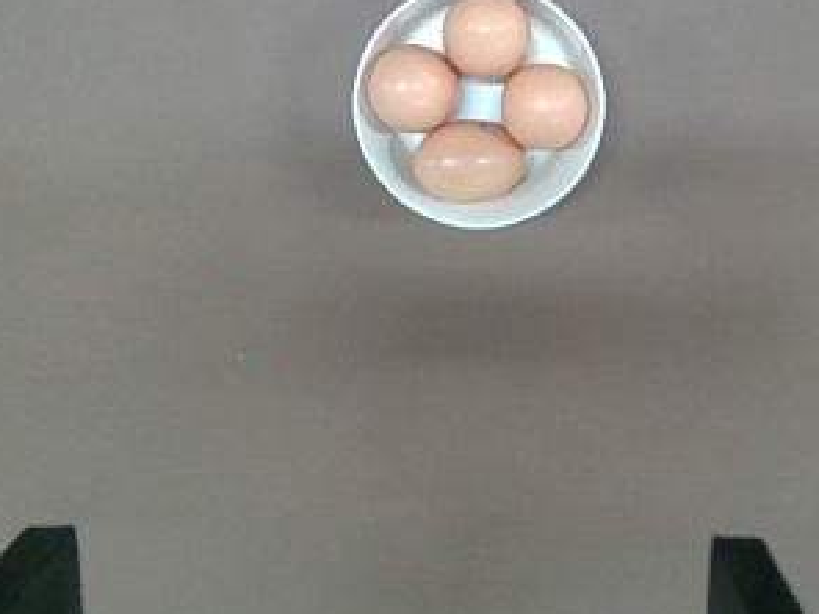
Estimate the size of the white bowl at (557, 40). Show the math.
Actual size ~ 12.1 cm
Opposite edges: (390, 15), (566, 191)
Apparent size = sqrt((566 - 390)**2 + (191 - 15)**2) = 249 px
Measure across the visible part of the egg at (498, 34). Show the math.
Actual size ~ 4.0 cm
Opposite edges: (444, 34), (529, 34)
Apparent size = 529 - 444 = 85 px
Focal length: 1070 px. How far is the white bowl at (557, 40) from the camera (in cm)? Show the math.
Distance from the camera = focal length * actual size / apparent size = 1070 * 12.1 / 249 = 52.0 cm
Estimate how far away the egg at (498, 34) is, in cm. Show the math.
Distance from the camera = focal length * actual size / apparent size = 1070 * 4.0 / 85 = 50.4 cm
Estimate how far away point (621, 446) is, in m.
0.590
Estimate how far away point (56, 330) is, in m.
0.590
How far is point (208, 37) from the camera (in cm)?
55.4
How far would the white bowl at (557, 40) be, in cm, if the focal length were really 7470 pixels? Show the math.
Distance from the camera = focal length * actual size / apparent size = 7470 * 12.1 / 249 = 363.0 cm
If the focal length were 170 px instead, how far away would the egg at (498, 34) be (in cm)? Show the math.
Distance from the camera = focal length * actual size / apparent size = 170 * 4.0 / 85 = 8.0 cm
